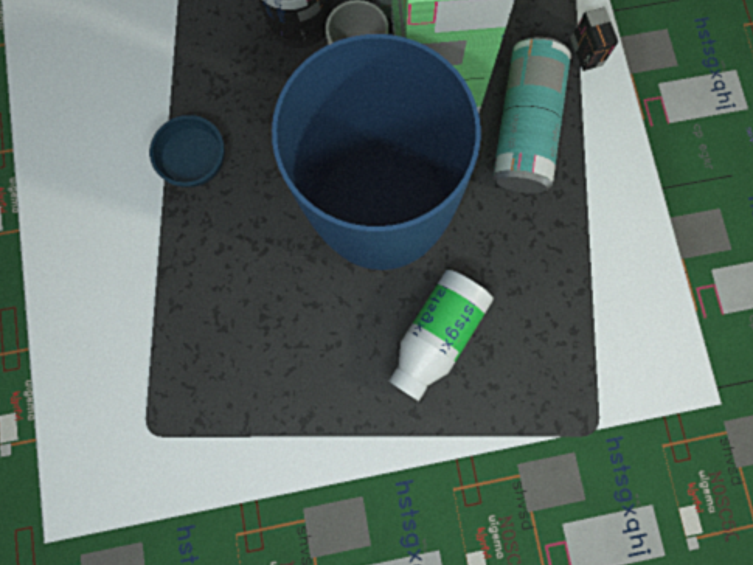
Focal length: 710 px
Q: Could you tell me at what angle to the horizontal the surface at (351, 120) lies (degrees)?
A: approx. 87°
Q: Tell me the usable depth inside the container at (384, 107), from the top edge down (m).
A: approx. 0.20 m
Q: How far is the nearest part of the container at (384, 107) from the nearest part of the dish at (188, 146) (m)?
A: approx. 0.09 m
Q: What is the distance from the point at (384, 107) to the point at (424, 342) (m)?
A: approx. 0.19 m
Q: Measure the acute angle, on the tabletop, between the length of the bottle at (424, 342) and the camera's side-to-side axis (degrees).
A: approx. 57°
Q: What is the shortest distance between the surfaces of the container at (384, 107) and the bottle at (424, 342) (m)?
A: approx. 0.02 m
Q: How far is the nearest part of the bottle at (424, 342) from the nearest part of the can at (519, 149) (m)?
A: approx. 0.09 m
